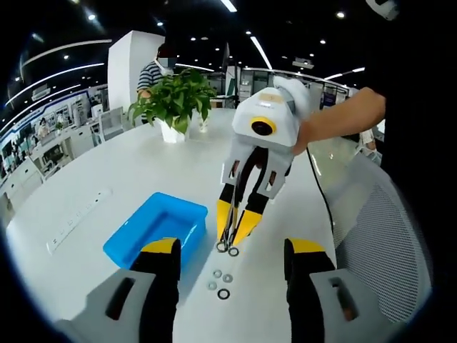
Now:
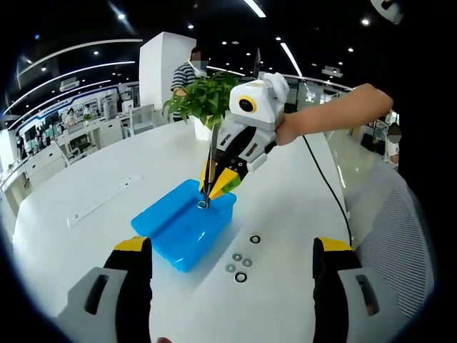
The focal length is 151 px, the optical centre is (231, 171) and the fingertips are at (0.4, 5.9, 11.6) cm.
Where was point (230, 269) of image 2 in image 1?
[211, 287]
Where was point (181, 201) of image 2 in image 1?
[151, 218]
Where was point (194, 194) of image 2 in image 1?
[163, 209]
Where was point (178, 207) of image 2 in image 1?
[147, 225]
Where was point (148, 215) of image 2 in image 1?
[119, 237]
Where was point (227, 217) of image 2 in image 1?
[200, 231]
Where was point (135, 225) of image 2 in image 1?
[107, 250]
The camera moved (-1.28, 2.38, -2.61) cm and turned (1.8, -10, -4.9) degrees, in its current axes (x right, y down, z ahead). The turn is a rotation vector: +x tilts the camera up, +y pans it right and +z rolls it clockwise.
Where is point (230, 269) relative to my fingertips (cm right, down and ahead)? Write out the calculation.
Same point in image 1: (211, 287)
Lens distortion: too large to triangulate
Depth by eye ≈ 19.8 cm
Right of the camera ≈ -0.1 cm
Down from the camera ≈ 15.1 cm
Offset = (right, down, depth) - fingertips = (-0.1, 15.1, 19.8) - (0.4, 5.9, 11.6) = (-0.5, 9.2, 8.2) cm
Between the fingers? no
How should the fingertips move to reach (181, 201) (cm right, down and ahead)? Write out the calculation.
Same point in image 1: (151, 218)
Lens distortion: too large to triangulate
Depth by eye ≈ 30.8 cm
Right of the camera ≈ -10.6 cm
Down from the camera ≈ 6.3 cm
Offset = (right, down, depth) - fingertips = (-10.6, 6.3, 30.8) - (0.4, 5.9, 11.6) = (-11.0, 0.4, 19.2) cm
Between the fingers? no
